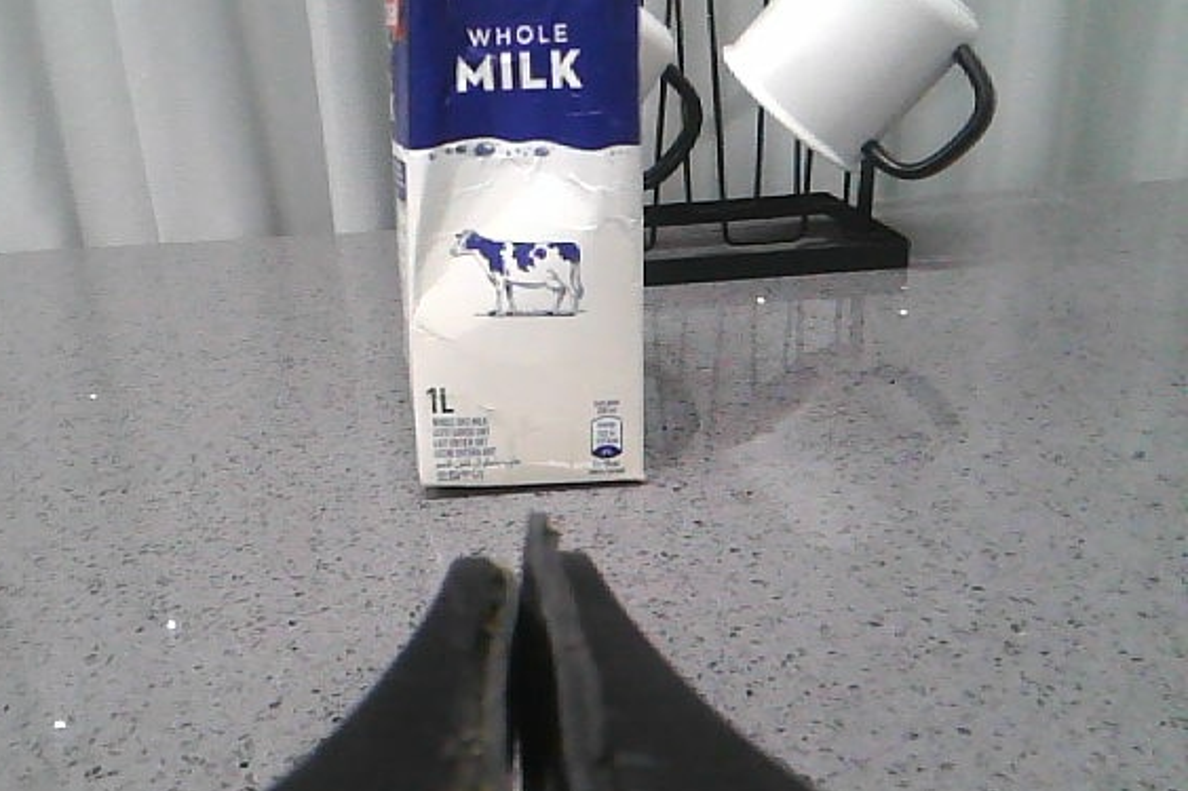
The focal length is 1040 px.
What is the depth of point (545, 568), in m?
0.11
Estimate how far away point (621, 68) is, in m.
0.29
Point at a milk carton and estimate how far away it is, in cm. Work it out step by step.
Position in the image: (515, 22)
Edge pixels: (397, 207), (640, 206)
Size in pixels = √((640 - 397)² + (207 - 206)²) = 243 px
Actual size ≈ 7.1 cm
Distance = focal length · actual size / size in pixels = 1040 · 7.1 / 243 = 30.4 cm
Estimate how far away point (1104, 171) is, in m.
0.72
